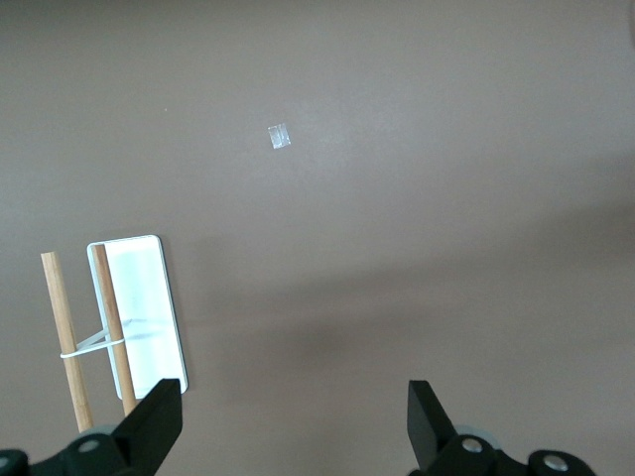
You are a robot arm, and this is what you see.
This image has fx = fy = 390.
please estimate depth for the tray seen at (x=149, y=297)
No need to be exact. It's about 22 in away.
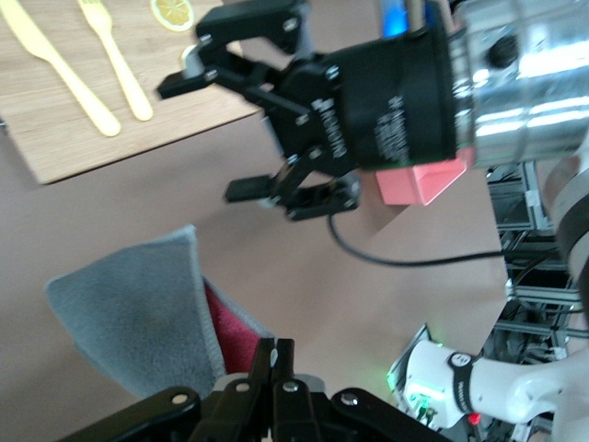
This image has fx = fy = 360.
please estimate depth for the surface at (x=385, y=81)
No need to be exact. It's about 8 in away.
